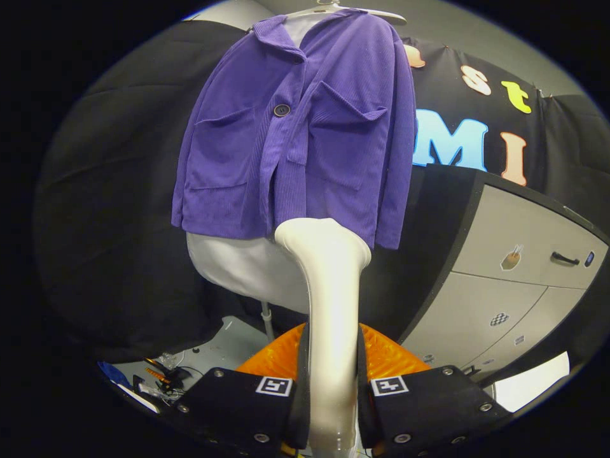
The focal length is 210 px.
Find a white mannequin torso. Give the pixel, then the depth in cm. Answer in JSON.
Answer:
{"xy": [243, 264], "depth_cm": 31.9}

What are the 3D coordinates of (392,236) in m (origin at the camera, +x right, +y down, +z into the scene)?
(0.119, 0.010, 0.266)

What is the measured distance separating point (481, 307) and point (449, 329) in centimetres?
8.4

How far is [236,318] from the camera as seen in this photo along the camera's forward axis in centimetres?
120.1

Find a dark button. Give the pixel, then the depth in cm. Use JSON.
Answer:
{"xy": [281, 109], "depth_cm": 23.3}

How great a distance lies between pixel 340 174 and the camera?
243mm

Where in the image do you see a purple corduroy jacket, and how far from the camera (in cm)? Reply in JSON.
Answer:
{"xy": [301, 133], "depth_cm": 22.7}

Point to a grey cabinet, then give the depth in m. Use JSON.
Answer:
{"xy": [511, 267], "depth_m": 0.192}

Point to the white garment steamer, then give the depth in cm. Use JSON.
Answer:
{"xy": [331, 286], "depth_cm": 12.8}

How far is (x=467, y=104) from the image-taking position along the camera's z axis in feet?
1.723

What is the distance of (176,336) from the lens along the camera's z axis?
2.727 feet

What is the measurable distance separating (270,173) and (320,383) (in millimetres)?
215

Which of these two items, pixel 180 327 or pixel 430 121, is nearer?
pixel 430 121

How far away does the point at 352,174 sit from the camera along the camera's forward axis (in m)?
0.240

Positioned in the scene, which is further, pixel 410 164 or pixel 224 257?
pixel 224 257

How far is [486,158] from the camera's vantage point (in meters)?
0.564

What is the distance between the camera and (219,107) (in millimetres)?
269

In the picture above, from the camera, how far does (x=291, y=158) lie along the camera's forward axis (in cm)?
22.3

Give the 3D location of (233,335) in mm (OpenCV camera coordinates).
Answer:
(-473, 741, 1088)

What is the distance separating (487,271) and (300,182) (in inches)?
11.80

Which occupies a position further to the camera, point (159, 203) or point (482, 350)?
point (159, 203)

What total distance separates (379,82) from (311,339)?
33.2 centimetres
